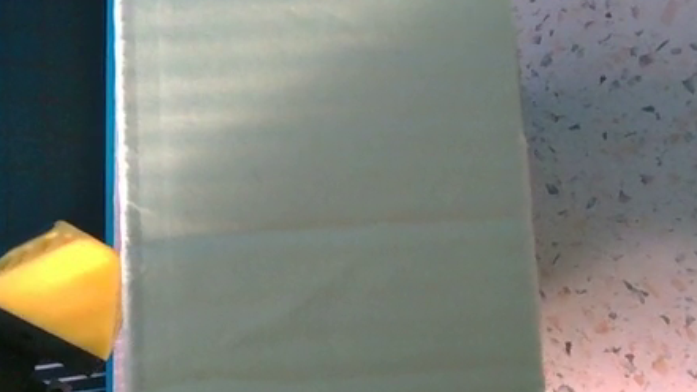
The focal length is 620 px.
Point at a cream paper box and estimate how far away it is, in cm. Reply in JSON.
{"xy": [334, 362], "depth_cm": 6.0}
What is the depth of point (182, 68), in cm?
6.2
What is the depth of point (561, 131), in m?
0.17
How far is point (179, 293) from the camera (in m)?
0.06
